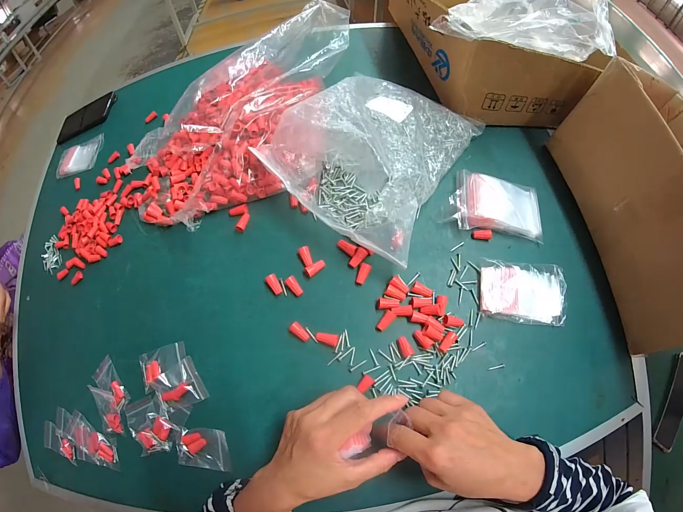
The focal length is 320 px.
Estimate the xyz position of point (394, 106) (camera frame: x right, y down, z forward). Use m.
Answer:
(0.064, -0.188, 0.370)

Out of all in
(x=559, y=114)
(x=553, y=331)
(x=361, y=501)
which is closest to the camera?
(x=361, y=501)

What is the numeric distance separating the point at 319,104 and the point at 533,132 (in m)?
0.34

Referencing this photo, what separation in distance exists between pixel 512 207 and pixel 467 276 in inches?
4.41

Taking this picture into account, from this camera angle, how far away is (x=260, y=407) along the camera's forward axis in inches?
11.87

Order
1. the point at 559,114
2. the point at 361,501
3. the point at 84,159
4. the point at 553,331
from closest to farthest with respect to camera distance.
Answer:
the point at 361,501, the point at 553,331, the point at 559,114, the point at 84,159

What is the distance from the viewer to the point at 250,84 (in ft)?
1.38

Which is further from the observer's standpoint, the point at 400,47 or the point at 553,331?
the point at 400,47

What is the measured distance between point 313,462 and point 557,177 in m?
0.49

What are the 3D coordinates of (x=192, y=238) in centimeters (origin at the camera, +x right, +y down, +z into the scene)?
(-18.9, -2.5, 37.6)

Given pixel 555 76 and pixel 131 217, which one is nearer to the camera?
pixel 555 76

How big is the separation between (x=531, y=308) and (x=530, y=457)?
179 mm

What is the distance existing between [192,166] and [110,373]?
297 millimetres

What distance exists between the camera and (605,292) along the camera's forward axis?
33.1 centimetres

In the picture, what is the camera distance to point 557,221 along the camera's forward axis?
1.226ft

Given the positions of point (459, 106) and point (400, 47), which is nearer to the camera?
point (459, 106)

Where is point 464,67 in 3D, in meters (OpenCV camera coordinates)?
(0.154, -0.249, 0.344)

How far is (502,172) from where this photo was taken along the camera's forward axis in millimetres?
397

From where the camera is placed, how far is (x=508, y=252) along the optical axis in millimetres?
356

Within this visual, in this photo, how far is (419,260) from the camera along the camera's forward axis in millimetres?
358

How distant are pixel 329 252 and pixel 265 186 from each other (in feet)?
0.38

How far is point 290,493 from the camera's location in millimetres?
214

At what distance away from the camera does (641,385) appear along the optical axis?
28.1 centimetres
